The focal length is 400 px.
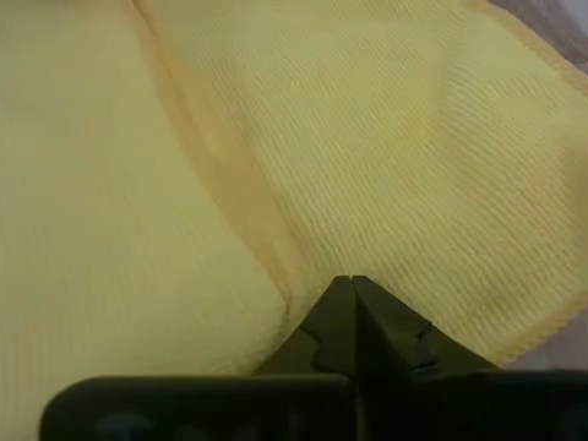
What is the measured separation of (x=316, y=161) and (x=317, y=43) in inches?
1.99

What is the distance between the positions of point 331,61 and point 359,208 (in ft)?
0.192

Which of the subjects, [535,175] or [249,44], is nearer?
[535,175]

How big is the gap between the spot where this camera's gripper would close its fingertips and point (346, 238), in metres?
0.014

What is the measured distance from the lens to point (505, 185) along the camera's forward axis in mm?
111

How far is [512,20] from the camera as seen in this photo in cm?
14.3

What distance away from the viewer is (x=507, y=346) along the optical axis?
0.098 m

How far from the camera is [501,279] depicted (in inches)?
4.01

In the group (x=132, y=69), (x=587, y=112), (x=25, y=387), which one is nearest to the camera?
(x=25, y=387)

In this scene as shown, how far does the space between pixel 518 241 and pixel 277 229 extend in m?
0.066

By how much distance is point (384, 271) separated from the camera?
106 millimetres

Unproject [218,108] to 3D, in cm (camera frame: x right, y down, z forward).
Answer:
(-2.5, -3.8, 13.5)

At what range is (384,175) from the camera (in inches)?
4.65

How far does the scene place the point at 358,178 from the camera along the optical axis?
0.118m

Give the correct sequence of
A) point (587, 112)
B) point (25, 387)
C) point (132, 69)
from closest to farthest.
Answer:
point (25, 387), point (587, 112), point (132, 69)

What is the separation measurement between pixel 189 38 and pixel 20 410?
0.417 ft

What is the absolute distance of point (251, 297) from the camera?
107 mm

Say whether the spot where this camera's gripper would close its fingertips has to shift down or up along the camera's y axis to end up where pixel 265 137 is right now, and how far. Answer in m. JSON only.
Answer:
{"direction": "up", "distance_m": 0.045}

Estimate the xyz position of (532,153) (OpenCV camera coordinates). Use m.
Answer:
(0.071, -0.020, 0.114)

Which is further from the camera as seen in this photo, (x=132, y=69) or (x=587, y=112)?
(x=132, y=69)

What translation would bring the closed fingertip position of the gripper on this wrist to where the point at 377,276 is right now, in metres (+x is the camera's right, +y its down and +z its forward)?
(0.007, -0.004, -0.002)

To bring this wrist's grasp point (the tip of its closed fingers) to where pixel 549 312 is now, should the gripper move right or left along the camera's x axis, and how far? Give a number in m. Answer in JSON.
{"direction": "right", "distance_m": 0.050}

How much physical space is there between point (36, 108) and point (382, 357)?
0.429ft

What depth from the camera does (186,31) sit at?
15.0 centimetres

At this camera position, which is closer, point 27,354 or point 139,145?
point 27,354

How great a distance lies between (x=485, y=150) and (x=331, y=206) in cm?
4.9

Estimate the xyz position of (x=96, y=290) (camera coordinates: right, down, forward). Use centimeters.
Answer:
(-5.2, 1.9, 10.8)
